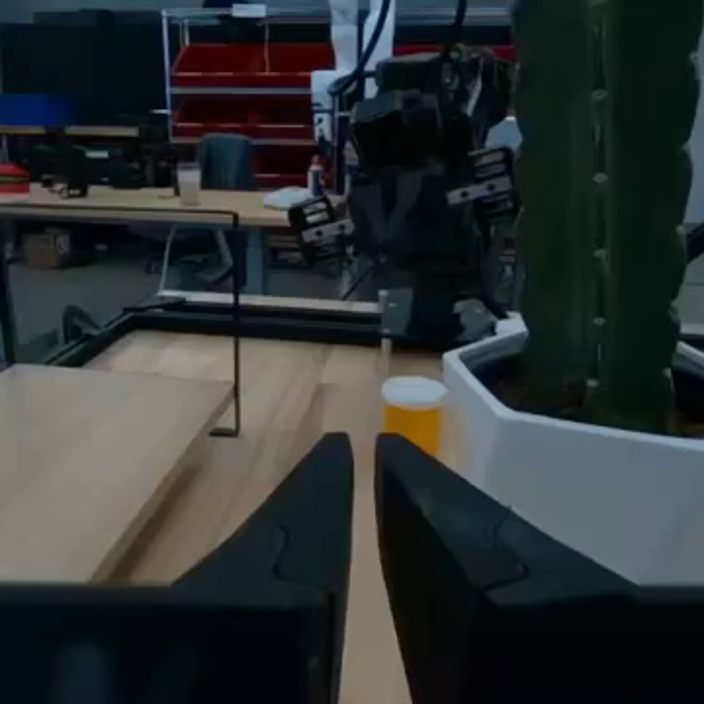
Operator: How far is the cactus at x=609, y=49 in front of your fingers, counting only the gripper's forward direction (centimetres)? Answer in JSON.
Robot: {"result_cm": 15}
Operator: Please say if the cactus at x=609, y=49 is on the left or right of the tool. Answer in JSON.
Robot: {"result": "right"}
